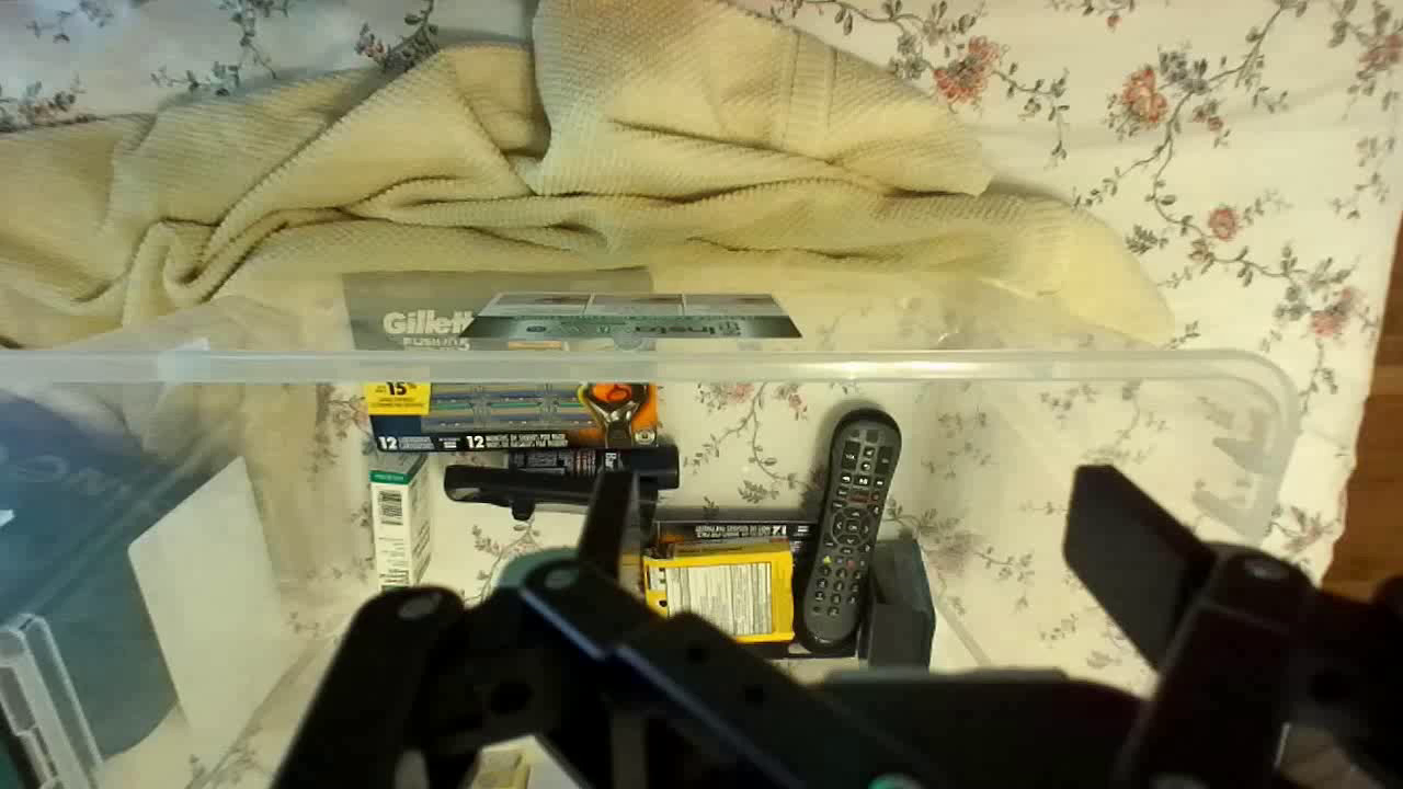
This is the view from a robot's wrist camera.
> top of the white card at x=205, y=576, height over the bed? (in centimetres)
It reaches 16.8 centimetres.
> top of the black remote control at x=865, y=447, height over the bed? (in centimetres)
It reaches 3.0 centimetres.
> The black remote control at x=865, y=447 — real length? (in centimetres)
I'd say 18.4 centimetres.
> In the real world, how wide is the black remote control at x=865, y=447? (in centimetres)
Close to 4.2 centimetres.
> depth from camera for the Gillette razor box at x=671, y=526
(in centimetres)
Roughly 61.1 centimetres from the viewpoint.
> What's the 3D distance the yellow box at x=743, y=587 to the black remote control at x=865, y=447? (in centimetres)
Somewhere around 13.8 centimetres.
